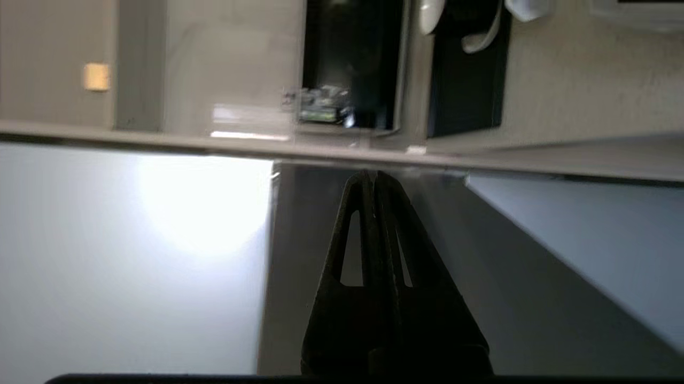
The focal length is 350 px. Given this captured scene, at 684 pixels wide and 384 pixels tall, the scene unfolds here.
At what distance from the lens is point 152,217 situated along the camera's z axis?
25.11 inches

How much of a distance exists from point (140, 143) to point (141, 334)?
361 mm

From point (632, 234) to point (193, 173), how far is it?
973 mm

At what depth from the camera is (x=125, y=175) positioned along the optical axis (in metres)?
0.627

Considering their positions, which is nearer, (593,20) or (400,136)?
(593,20)

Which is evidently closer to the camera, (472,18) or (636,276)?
(472,18)

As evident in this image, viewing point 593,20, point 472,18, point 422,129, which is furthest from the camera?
point 422,129

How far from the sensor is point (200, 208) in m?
0.647

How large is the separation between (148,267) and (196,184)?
7.09 inches

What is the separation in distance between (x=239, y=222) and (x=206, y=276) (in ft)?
0.393

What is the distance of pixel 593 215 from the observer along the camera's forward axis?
0.776 metres

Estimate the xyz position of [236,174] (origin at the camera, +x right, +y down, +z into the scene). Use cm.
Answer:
(-20.3, -3.6, 65.4)

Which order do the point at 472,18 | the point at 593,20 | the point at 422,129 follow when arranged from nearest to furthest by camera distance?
1. the point at 593,20
2. the point at 472,18
3. the point at 422,129

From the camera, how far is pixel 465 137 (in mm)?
599

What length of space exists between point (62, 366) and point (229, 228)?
1.323 feet

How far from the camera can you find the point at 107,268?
63.6 centimetres

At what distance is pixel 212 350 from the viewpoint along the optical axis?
0.663 metres

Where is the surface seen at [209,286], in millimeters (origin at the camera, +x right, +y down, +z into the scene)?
(-256, 178, 657)

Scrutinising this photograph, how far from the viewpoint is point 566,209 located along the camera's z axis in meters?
0.765

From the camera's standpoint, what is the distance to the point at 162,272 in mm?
644

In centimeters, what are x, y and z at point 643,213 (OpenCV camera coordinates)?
(70.0, 4.6, 79.8)

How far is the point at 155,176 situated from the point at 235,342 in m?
0.352

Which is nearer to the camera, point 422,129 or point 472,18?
point 472,18
